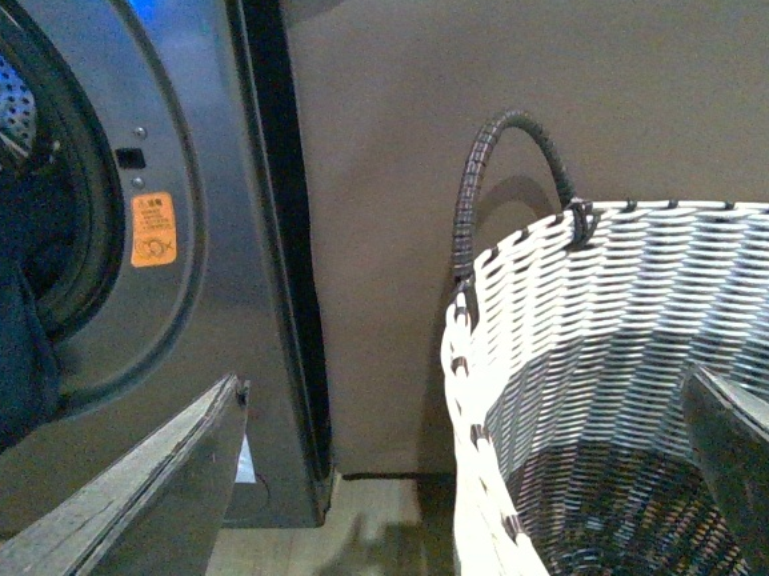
<question>What is the separation between the fingertips and the white woven basket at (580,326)?
A) 0.168 m B) 0.279 m</question>
<answer>B)</answer>
<question>What is the separation between the fingertips and the dark handle at (517,119)?
A) 0.712 m B) 0.196 m C) 0.374 m D) 1.355 m</question>
<answer>B)</answer>
